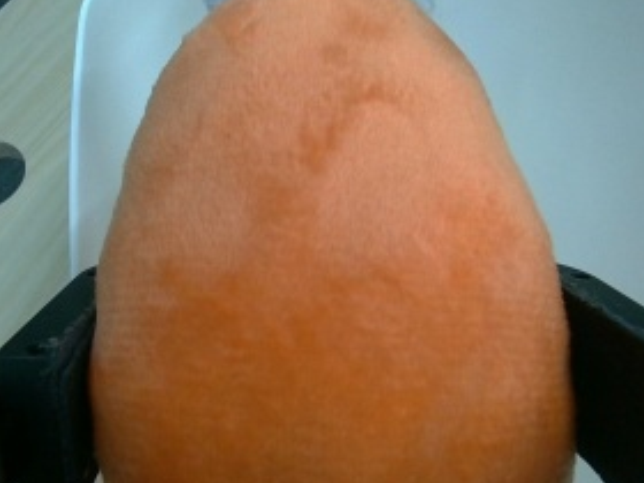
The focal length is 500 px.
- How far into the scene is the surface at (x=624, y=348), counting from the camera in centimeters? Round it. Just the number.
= 7
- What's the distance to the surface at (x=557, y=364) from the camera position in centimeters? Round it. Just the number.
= 7
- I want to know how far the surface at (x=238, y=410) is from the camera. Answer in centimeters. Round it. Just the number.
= 6
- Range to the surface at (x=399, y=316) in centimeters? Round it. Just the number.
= 6
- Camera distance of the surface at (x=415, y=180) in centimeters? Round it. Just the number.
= 7
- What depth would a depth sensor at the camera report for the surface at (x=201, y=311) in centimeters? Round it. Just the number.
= 6
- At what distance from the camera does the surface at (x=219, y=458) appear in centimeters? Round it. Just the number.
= 6
